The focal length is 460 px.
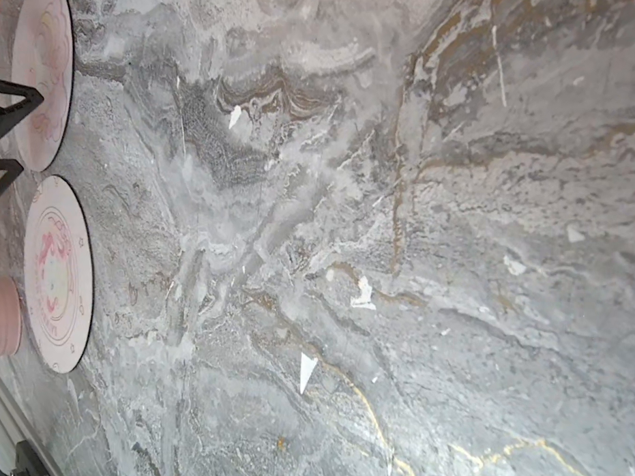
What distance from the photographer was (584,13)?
0.150 meters

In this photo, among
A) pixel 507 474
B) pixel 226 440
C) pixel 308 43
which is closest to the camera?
pixel 507 474

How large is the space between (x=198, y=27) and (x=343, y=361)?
20.2 centimetres

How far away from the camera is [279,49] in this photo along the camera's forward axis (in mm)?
232

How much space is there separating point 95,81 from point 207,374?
0.833ft

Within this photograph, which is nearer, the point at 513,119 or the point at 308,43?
the point at 513,119

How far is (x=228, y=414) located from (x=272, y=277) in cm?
8.7

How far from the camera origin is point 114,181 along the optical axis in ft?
1.155

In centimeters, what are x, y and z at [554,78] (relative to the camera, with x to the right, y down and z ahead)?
(7.4, -4.7, 15.6)

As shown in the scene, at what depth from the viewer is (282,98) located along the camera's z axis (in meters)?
0.232

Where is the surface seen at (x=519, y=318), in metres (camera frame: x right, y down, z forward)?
(0.067, 0.025, 0.163)

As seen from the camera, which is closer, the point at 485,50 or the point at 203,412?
the point at 485,50

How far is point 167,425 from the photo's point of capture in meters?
0.308

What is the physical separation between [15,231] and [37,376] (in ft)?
0.554

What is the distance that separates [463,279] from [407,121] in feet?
0.202

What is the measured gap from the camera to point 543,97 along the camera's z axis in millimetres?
158

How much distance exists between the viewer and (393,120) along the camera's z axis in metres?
0.193

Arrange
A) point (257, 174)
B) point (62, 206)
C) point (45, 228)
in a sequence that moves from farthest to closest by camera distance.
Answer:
1. point (45, 228)
2. point (62, 206)
3. point (257, 174)

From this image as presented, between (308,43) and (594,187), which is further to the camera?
(308,43)

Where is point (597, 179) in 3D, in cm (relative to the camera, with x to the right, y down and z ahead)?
(8.3, -1.6, 14.9)

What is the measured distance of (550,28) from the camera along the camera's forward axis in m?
0.156

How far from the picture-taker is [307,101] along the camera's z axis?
22.2 centimetres

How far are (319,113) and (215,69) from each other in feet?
0.285
